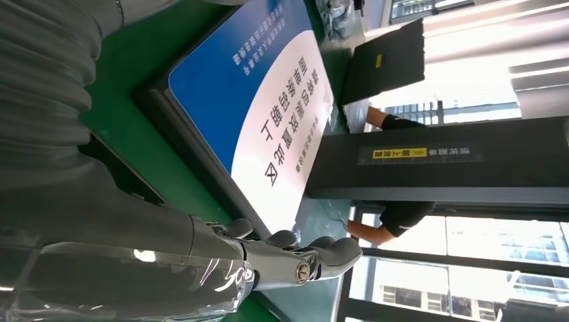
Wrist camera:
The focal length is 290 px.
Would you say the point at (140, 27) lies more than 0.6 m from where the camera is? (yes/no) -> no
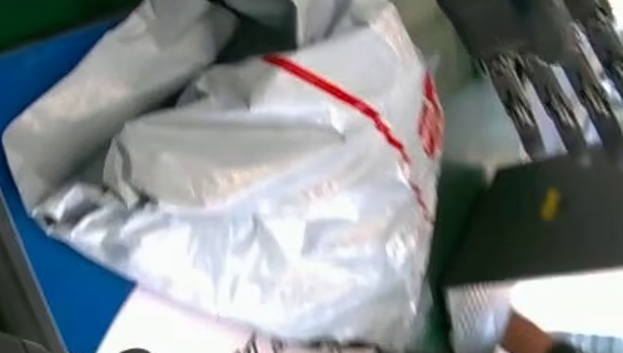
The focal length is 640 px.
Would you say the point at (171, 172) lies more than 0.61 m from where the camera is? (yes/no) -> no
